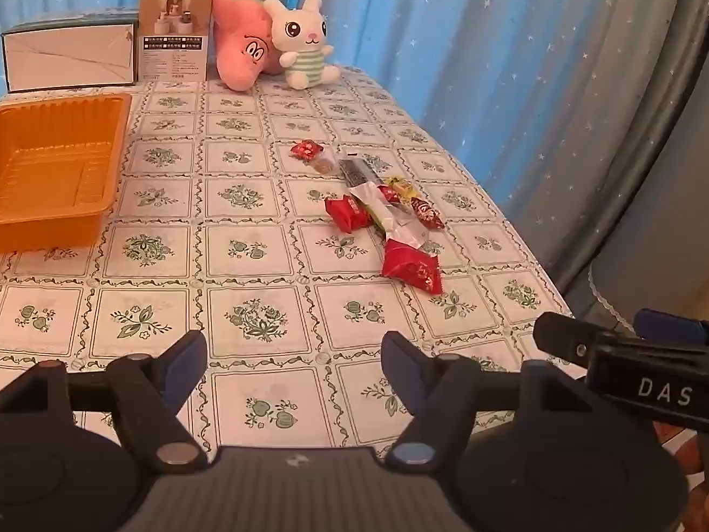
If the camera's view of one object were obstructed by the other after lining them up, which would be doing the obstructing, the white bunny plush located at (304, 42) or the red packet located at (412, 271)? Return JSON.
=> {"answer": "the red packet"}
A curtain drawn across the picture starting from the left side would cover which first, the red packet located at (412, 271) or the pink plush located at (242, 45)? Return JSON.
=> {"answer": "the pink plush"}
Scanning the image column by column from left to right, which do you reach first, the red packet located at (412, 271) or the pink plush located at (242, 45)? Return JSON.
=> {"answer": "the pink plush"}
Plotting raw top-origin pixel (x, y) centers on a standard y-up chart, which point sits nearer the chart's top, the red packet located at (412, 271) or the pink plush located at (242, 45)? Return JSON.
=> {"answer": "the red packet"}
